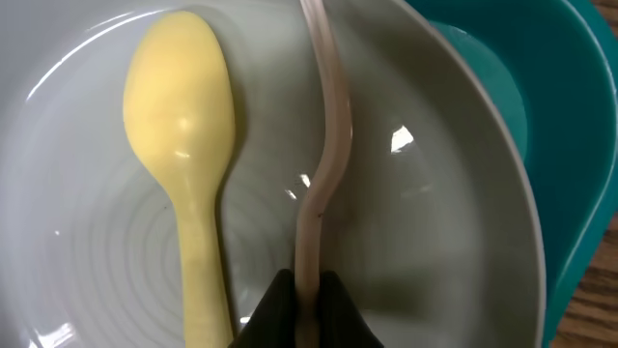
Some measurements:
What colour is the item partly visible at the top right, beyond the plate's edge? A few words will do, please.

Teal blue-green

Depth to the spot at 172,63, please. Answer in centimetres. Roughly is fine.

9 cm

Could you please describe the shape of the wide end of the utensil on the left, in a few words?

Rounded oval

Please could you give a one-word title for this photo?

Tableware

